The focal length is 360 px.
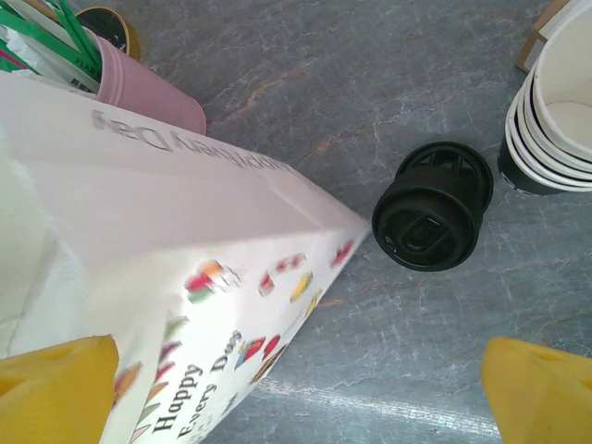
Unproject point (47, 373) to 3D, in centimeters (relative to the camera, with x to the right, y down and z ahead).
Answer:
(-5.0, 3.0, 7.0)

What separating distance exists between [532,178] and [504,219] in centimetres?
10.6

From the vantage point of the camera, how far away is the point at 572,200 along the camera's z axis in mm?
324

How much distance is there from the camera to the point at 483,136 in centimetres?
35.3

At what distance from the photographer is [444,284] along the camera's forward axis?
352 millimetres

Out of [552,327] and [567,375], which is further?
[552,327]

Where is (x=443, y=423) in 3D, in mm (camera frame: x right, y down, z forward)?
(136, 194, 339)

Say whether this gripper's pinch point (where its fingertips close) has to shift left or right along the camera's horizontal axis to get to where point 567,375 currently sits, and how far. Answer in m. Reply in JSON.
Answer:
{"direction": "right", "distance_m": 0.052}

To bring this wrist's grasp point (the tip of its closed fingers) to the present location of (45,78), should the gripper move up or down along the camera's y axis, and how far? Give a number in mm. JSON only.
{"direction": "up", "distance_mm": 143}

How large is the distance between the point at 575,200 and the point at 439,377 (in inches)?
8.10

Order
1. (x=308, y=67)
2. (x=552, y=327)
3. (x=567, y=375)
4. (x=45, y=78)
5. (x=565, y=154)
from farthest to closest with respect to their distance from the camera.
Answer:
(x=308, y=67), (x=552, y=327), (x=45, y=78), (x=565, y=154), (x=567, y=375)

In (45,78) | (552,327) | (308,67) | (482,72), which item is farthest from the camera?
(308,67)

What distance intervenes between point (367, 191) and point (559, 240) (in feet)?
0.591

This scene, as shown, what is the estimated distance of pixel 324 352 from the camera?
1.256ft

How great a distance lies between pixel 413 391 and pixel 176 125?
1.236ft

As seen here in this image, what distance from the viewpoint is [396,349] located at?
360 mm

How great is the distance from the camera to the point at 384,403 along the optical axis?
0.358 m

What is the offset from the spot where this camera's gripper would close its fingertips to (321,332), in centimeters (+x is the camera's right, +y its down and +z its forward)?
(2.3, 8.6, 29.2)

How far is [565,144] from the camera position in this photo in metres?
0.181

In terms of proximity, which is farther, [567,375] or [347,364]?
[347,364]

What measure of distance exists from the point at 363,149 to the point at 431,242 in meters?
0.136

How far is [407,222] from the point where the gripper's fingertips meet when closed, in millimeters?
233

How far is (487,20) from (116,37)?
0.470 meters

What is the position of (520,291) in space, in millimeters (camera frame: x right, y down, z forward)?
(203, 67, 330)

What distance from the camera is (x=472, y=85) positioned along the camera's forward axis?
1.186 ft

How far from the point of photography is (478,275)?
34.3 cm

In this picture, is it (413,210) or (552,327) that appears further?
(552,327)
